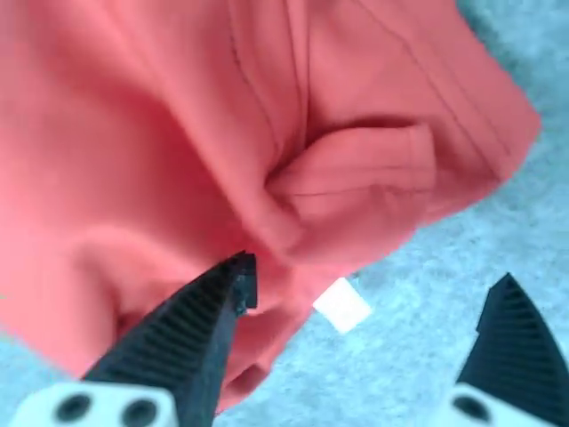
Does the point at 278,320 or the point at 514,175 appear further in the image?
the point at 278,320

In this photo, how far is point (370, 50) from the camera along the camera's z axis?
12.8 cm

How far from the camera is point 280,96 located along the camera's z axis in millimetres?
133

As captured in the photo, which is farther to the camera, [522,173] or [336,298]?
[336,298]

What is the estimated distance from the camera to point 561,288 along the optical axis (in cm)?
15.8

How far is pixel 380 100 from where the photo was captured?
0.440 ft

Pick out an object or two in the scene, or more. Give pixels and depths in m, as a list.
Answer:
- white tag (341, 305): 0.177 m

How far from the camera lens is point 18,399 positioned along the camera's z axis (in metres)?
0.246

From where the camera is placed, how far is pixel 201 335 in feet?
0.310

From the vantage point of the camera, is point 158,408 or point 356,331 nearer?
point 158,408

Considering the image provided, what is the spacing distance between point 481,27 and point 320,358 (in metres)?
0.151

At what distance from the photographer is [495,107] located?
130 mm

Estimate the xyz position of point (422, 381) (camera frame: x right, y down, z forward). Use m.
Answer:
(0.068, 0.081, 0.192)

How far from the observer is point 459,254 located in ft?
0.516

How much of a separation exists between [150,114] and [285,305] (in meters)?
0.097

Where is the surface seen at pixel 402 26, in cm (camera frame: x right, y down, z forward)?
(3.8, -5.6, 12.3)

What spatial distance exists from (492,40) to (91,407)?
14.0 centimetres

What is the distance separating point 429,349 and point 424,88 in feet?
0.380
